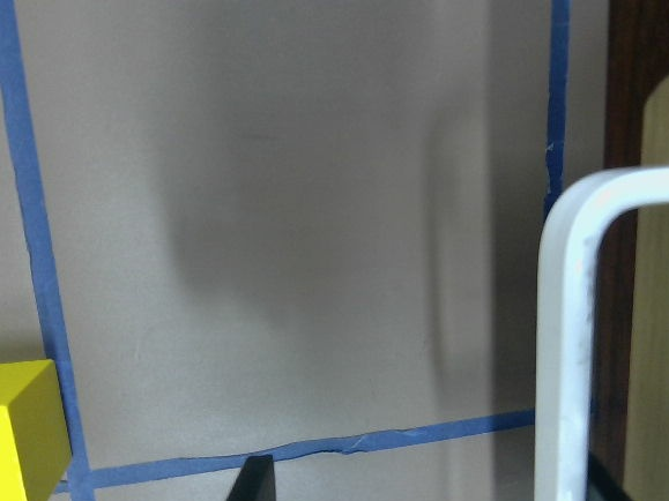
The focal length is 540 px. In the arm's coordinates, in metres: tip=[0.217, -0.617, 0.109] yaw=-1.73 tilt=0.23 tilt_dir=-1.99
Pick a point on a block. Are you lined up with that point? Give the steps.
Block: at (35, 439)
Where the gripper would land: (349, 356)
Error right in the picture ≈ -0.133 m
Error up in the picture ≈ -0.012 m
Picture right, in the arm's axes = (cos(yaw), sin(yaw)) = (cos(-1.73), sin(-1.73)) = (-0.159, -0.987)
Picture up, in the arm's axes = (-sin(yaw), cos(yaw)) = (0.987, -0.159)
Move = error right · picture right + error up · picture up = -0.133 · (-0.159, -0.987) + (-0.012) · (0.987, -0.159) = (0.009, 0.133) m
Target = tip + move = (0.217, -0.617) + (0.009, 0.133) = (0.226, -0.484) m
Length of the move = √(0.009² + 0.133²) = 0.133 m
Lined up (within 0.02 m)? 0.133 ≥ 0.02, so no
